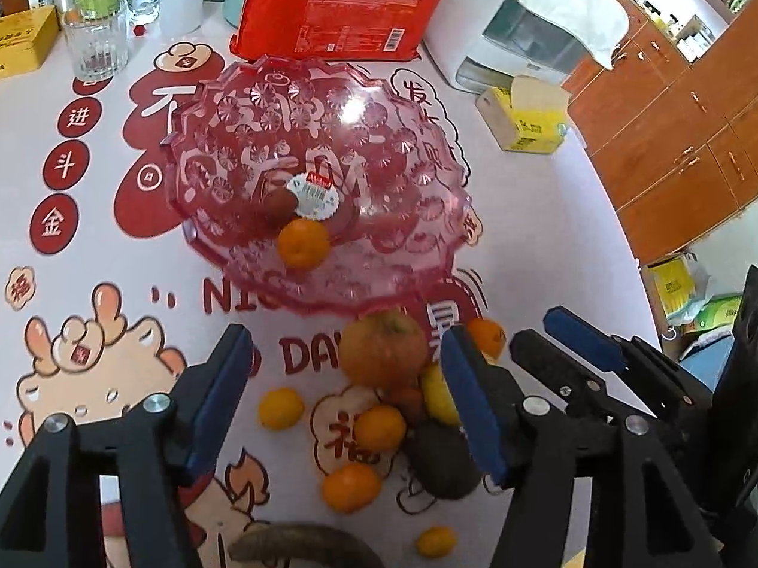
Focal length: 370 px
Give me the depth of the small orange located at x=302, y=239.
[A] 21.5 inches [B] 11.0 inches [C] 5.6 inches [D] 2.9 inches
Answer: B
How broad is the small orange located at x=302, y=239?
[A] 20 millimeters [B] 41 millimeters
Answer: B
